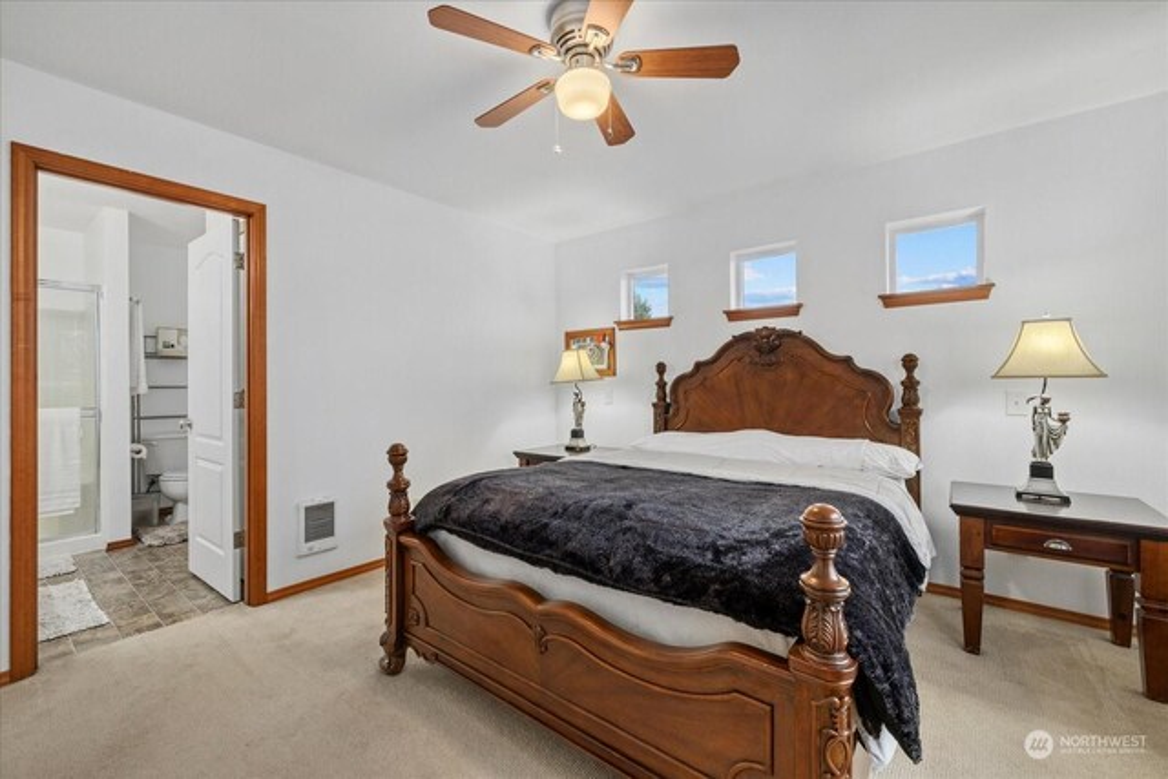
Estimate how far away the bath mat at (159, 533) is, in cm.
411.1
